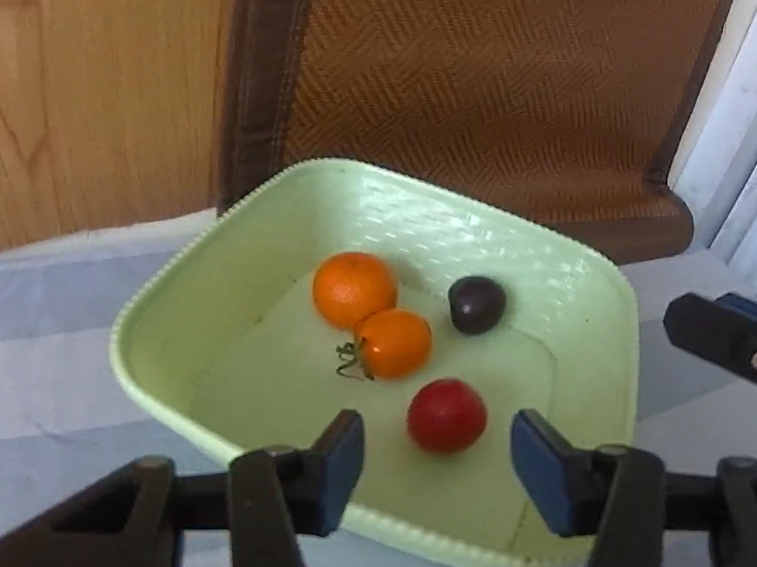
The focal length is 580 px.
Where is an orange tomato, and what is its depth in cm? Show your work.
Pixel: (352, 285)
Opposite edges: (315, 306), (387, 268)
Span in pixels = √((387 − 315)² + (306 − 268)²) = 81 px
True span ≈ 3.6 cm
Depth = focal length × true span ÷ span in pixels = 580 × 3.6 ÷ 81 = 25.8 cm
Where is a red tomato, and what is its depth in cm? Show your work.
Pixel: (446, 419)
Opposite edges: (407, 416), (486, 416)
Span in pixels = 486 − 407 = 79 px
True span ≈ 3.0 cm
Depth = focal length × true span ÷ span in pixels = 580 × 3.0 ÷ 79 = 22.0 cm
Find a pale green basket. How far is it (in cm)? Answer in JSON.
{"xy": [222, 349], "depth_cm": 22.7}
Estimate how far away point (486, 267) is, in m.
0.282
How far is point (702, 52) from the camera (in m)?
0.410
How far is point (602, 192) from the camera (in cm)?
43.9
